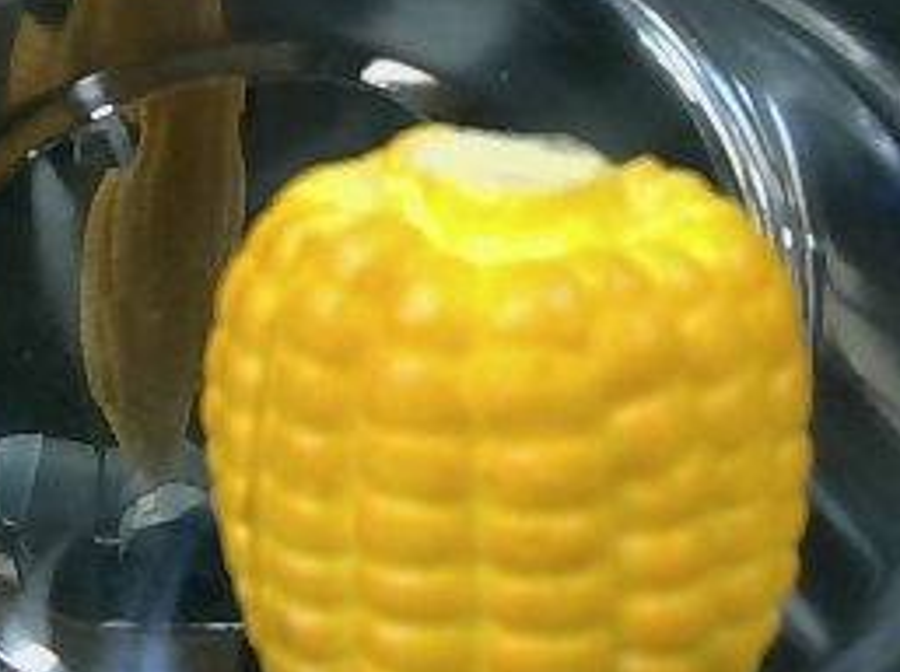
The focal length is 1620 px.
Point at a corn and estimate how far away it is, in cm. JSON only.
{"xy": [509, 365], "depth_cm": 11.1}
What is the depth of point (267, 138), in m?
0.27
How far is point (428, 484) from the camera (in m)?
0.11
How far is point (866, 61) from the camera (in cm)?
20.5
